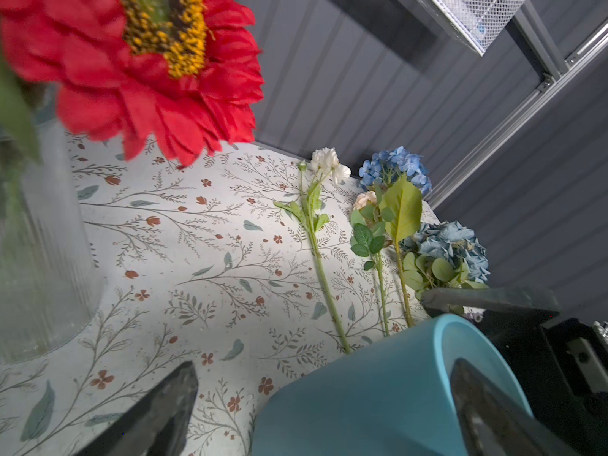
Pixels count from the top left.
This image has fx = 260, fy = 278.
**Question:** How far is the spot at 531,151 from where the picture was taken? Give it in inches. Roughly is fine. Format: JSON
**Answer:** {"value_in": 26}

**Question:** How far is the bench near 194,244 from where the picture was taken? Give it in inches. Roughly is fine. Format: JSON
**Answer:** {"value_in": 14}

**Question:** how far is it the spot at 604,55 to the spot at 531,151
Give it in inches. Roughly is fine. Format: JSON
**Answer:** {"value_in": 9}

**Question:** Which of the spot at 439,94 or the spot at 216,69 is the shorter distance from the camera? Format: JSON
**Answer:** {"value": "spot at 216,69"}

